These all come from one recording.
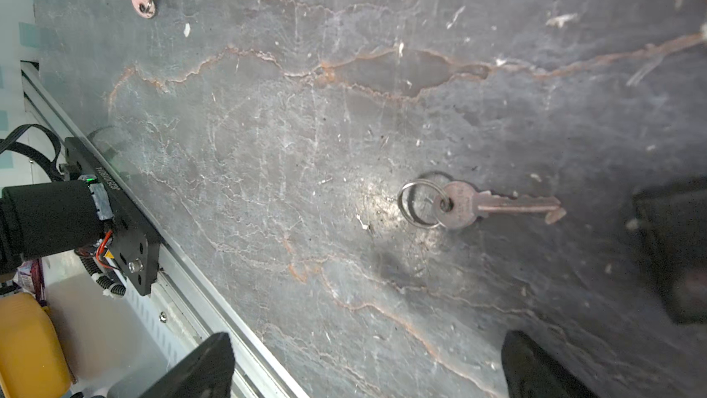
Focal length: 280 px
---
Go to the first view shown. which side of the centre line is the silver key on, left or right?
Right
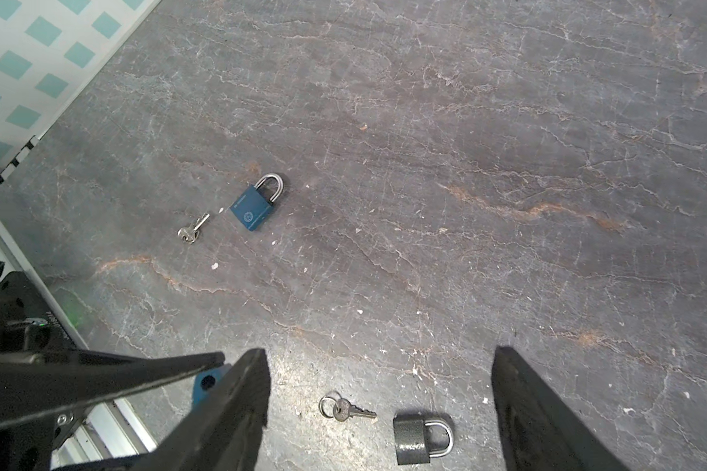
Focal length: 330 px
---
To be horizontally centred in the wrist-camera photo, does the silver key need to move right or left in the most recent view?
Right
